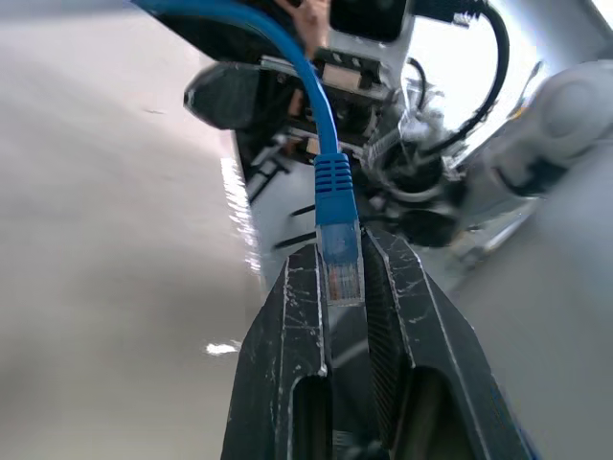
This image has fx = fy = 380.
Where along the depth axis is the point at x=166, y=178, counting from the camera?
0.304 metres
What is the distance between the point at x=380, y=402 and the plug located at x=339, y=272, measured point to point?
0.030 metres
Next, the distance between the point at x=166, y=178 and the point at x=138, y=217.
0.061 metres
